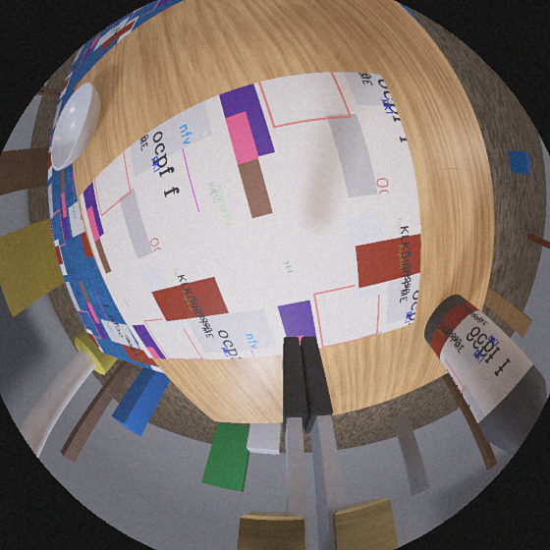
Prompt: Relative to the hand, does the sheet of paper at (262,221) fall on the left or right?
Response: left

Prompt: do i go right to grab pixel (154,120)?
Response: no

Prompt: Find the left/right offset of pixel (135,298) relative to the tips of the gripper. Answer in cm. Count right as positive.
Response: -15

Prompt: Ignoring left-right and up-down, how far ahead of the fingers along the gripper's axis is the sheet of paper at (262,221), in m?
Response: 0.05

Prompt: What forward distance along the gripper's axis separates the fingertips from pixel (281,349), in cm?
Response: 5

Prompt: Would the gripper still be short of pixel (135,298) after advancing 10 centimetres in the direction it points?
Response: no

